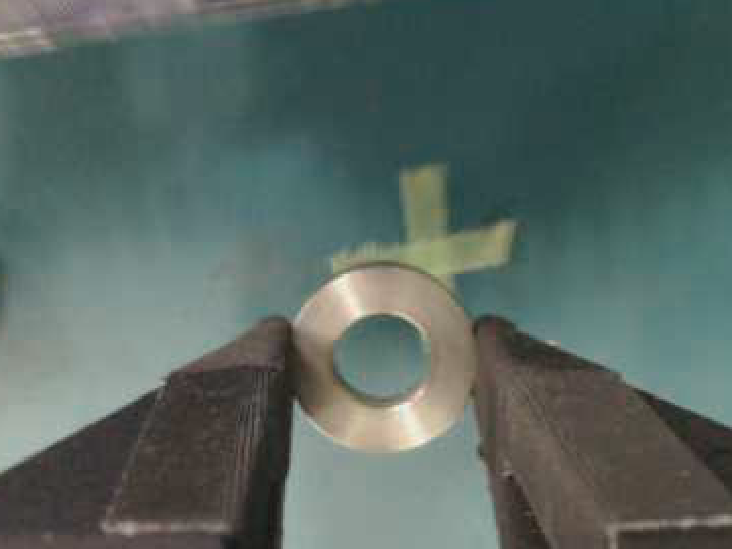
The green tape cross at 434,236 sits 18 centimeters from the camera.
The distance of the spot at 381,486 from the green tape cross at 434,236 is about 4 centimeters.
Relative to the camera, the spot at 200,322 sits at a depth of 18 centimeters.
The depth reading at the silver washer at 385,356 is 18 centimeters.
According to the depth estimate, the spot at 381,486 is 19 centimeters from the camera.
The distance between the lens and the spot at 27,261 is 17 centimeters.
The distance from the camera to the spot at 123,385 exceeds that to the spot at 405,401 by 3 centimeters.
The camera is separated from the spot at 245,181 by 17 centimeters.
